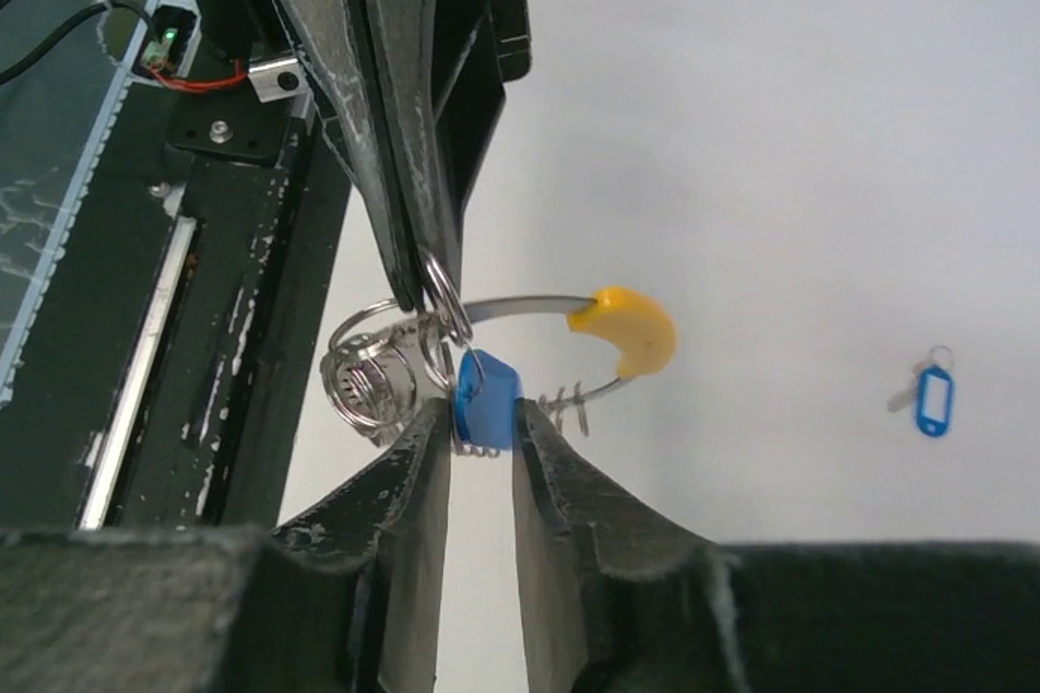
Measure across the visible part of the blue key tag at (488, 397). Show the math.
True span: about 2.1 cm
Opposite edges: (481, 447), (494, 358)
Apparent span = sqrt((494 - 481)^2 + (447 - 358)^2) = 90 px
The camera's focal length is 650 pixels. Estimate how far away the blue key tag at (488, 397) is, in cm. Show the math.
Depth = focal length * true span / apparent span = 650 * 2.1 / 90 = 15.2 cm
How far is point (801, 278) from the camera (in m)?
0.443
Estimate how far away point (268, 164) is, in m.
0.418
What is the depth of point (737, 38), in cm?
51.4
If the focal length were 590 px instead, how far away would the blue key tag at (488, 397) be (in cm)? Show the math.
Depth = focal length * true span / apparent span = 590 * 2.1 / 90 = 13.8 cm
